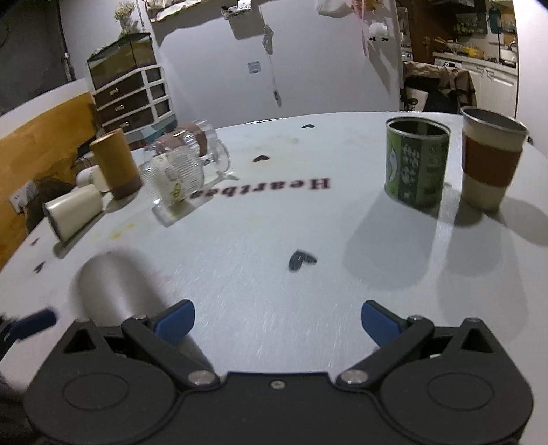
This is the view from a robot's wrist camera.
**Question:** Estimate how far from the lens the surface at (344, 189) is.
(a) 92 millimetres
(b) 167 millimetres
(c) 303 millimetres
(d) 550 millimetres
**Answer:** c

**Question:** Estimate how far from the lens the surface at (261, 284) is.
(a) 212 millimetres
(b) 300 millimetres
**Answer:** a

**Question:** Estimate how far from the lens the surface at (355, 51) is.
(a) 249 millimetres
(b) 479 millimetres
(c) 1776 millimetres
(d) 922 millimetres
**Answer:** d

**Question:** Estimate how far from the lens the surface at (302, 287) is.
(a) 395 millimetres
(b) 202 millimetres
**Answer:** b

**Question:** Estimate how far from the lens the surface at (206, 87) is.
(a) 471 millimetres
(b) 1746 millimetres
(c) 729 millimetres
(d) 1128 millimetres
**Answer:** d

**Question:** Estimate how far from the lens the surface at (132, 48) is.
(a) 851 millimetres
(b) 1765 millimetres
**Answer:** a

